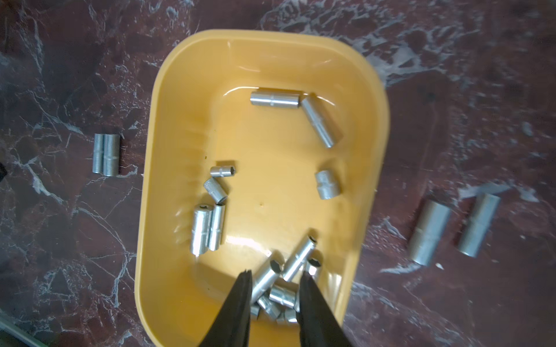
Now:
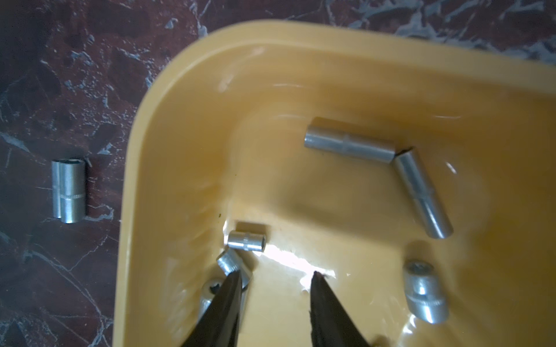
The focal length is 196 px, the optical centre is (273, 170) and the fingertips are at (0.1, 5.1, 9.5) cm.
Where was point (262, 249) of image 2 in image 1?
[232, 174]
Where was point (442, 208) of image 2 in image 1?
[329, 128]
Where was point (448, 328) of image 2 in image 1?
[340, 203]
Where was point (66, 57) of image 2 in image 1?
[111, 69]
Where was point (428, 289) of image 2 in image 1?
[324, 178]
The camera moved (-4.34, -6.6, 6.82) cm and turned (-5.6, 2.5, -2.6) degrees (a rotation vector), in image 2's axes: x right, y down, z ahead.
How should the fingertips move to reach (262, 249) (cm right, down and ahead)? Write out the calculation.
In image 1: (232, 174)
Lens distortion: small
Without the rotation = (232, 174) rotated by (5.6, -2.5, 2.6) degrees = (223, 153)
Shift in y = 153 - 249 = -96 px
Pixels from centre = 153 - 170 = -17 px
Depth = (focal length * move down - pixels from centre * move ahead) / shift = (196 * (-6.6) - (-17) * 6.82) / (-96) = (-1293.6 - (-115.94)) / (-96) = -1177.66 / (-96) = 12.3 cm
Right of the camera: about -0.7 cm
Down from the camera: about 4.6 cm
From the fingertips = (right, down, depth) - fingertips = (-0.7, 4.6, 12.3) - (0.1, 5.1, 9.5) = (-0.8, -0.5, 2.8) cm
If I closed now, would that point be between the fingertips? no
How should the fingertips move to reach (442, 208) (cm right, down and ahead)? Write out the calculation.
In image 1: (329, 128)
Lens distortion: small
Without the rotation = (329, 128) rotated by (5.6, -2.5, 2.6) degrees = (323, 111)
Shift in x = 323 - 442 = -119 px
Pixels from centre = 323 - 273 = 50 px
Depth = (focal length * move right - pixels from centre * move ahead) / shift = (196 * (-4.34) - 50 * 6.82) / (-119) = (-850.64 - 341) / (-119) = -1191.64 / (-119) = 10.0 cm
Right of the camera: about 8.7 cm
Down from the camera: about 1.8 cm
From the fingertips = (right, down, depth) - fingertips = (8.7, 1.8, 10.0) - (0.1, 5.1, 9.5) = (8.6, -3.3, 0.5) cm
If I closed now, would that point be between the fingertips? no
